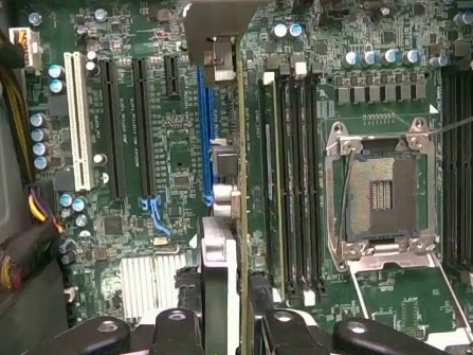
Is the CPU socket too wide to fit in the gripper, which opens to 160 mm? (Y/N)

N

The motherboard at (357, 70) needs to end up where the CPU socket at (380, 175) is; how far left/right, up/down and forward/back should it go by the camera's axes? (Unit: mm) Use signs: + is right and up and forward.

18, -70, 5

